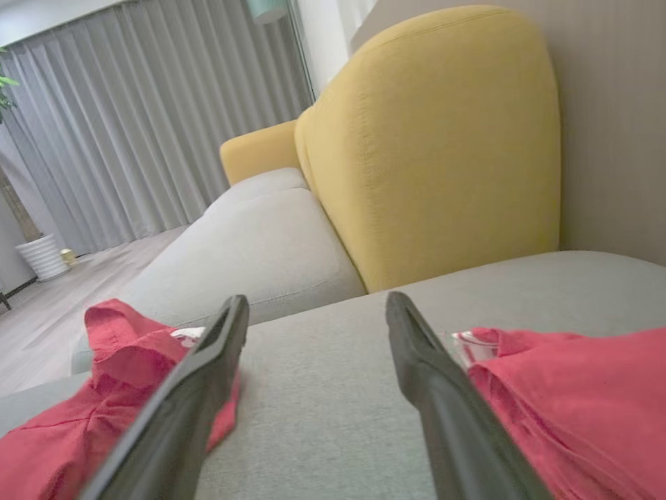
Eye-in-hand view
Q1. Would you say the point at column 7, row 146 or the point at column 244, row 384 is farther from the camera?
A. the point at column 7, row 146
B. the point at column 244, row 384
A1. A

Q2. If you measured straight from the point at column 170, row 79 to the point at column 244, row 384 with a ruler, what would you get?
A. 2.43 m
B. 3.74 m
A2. B

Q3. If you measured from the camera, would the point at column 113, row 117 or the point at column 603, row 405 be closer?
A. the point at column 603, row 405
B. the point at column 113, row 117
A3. A

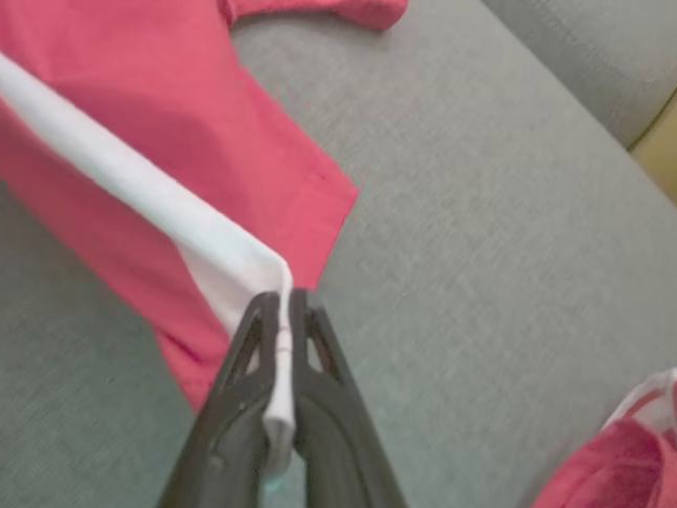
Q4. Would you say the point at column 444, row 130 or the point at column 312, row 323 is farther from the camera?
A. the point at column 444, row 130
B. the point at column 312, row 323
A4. A

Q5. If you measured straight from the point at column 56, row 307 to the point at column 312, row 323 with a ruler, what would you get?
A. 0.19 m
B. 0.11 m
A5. B

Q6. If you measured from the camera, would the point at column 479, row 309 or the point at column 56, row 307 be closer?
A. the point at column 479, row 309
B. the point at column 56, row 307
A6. B

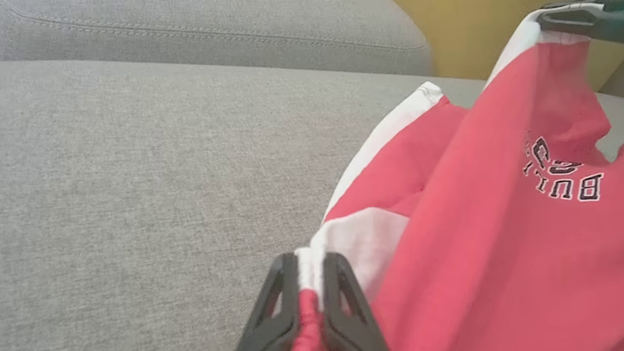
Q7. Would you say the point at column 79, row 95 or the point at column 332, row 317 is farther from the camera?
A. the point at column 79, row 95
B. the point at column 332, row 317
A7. A

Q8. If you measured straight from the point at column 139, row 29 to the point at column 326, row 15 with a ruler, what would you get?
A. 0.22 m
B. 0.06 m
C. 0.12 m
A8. A

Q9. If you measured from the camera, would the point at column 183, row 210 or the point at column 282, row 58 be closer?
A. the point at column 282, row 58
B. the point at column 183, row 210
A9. B

